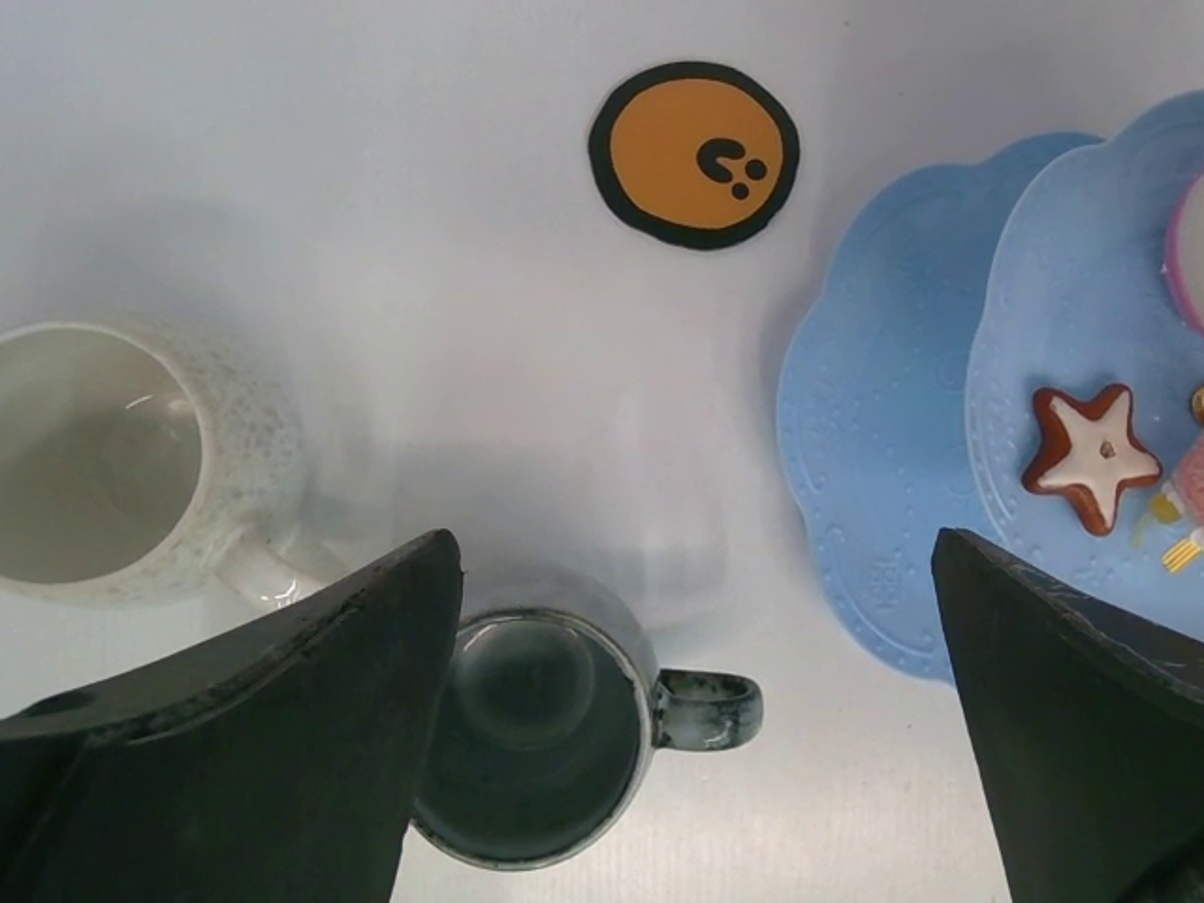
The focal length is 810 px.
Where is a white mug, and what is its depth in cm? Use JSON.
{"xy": [106, 471], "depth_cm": 28.9}
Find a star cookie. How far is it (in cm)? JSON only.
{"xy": [1092, 461], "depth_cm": 25.5}
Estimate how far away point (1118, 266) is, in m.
0.27
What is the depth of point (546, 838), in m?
0.26
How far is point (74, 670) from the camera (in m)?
0.30
